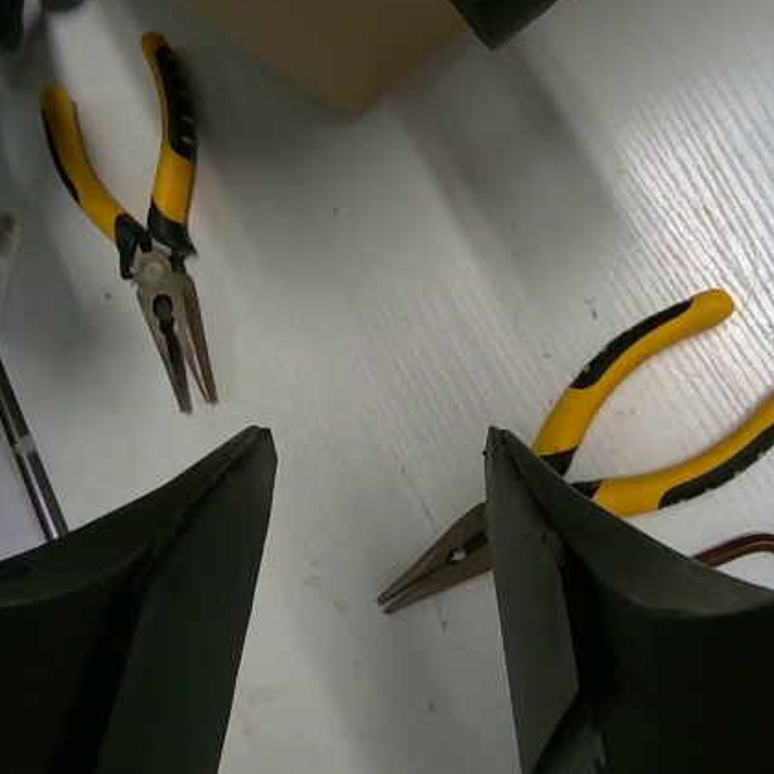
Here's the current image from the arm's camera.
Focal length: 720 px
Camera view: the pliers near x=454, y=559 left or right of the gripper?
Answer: right
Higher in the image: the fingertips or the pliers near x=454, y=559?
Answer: the fingertips
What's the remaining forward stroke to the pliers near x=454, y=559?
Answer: approx. 3.3 centimeters
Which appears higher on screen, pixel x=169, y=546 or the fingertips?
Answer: the fingertips
